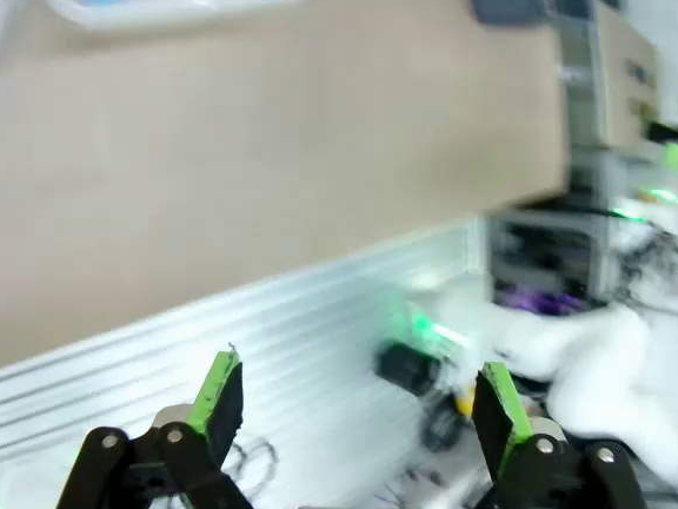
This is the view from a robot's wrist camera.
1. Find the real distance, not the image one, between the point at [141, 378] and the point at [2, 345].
about 24.3 centimetres
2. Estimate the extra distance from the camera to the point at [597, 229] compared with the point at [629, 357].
about 93.0 centimetres
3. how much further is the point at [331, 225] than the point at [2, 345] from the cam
about 19.8 centimetres
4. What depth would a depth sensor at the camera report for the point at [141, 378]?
about 51.7 centimetres
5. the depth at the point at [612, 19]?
about 128.6 centimetres
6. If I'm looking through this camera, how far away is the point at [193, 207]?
about 39.0 centimetres
